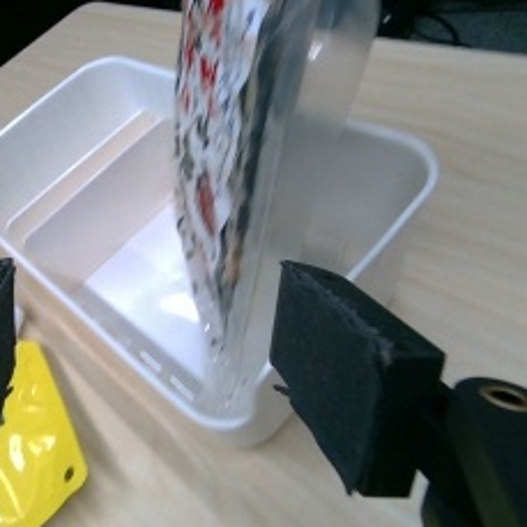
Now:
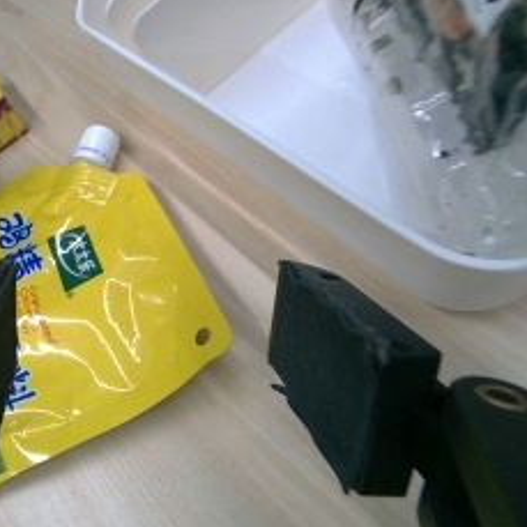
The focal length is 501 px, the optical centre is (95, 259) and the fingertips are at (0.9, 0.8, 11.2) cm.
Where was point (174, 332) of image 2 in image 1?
[52, 470]
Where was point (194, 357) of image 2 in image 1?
[63, 491]
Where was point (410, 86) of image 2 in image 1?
[200, 291]
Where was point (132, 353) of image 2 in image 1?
[23, 487]
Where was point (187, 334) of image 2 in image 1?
[60, 472]
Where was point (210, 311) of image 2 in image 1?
[75, 453]
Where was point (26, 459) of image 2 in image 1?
out of view
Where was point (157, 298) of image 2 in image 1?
[42, 442]
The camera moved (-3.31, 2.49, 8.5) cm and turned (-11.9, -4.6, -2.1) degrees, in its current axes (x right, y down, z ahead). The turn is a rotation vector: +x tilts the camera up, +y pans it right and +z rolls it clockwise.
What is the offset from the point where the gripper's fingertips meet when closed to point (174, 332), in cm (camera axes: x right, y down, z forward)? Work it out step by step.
Same point in image 1: (52, 470)
Lens distortion: small
With the camera's turn undone = (52, 470) rotated by (11.9, 4.6, 2.1) degrees = (88, 354)
Disparity in x = 88 - 174 = -86 px
Pixels from centre = 88 - 95 = -7 px
Depth = (focal length * move right - pixels from centre * move ahead) / disparity = (501 * (-3.31) - (-7) * 8.5) / (-86) = (-1658.31 - (-59.5)) / (-86) = -1598.81 / (-86) = 18.6 cm
Right of the camera = (x - centre x) * depth / focal length = (174 - 95) * 18.6 / 501 = 2.9 cm
Down from the camera = (y - centre y) * depth / focal length = (332 - 259) * 18.6 / 501 = 2.7 cm
From the fingertips = (right, down, depth) - fingertips = (2.9, 2.7, 18.6) - (0.9, 0.8, 11.2) = (2.0, 1.9, 7.4) cm
Between the fingers? no
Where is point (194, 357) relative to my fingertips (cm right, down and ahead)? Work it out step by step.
Same point in image 1: (63, 491)
Lens distortion: small
With the camera's turn undone = (63, 491) rotated by (11.9, 4.6, 2.1) degrees = (98, 373)
Disparity in x = 98 - 194 = -96 px
Pixels from centre = 98 - 95 = 3 px
Depth = (focal length * move right - pixels from centre * move ahead) / disparity = (501 * (-3.31) - 3 * 8.5) / (-96) = (-1658.31 - 25.5) / (-96) = -1683.81 / (-96) = 17.5 cm
Right of the camera = (x - centre x) * depth / focal length = (194 - 95) * 17.5 / 501 = 3.5 cm
Down from the camera = (y - centre y) * depth / focal length = (357 - 259) * 17.5 / 501 = 3.4 cm
From the fingertips = (right, down, depth) - fingertips = (3.5, 3.4, 17.5) - (0.9, 0.8, 11.2) = (2.6, 2.6, 6.3) cm
Between the fingers? no
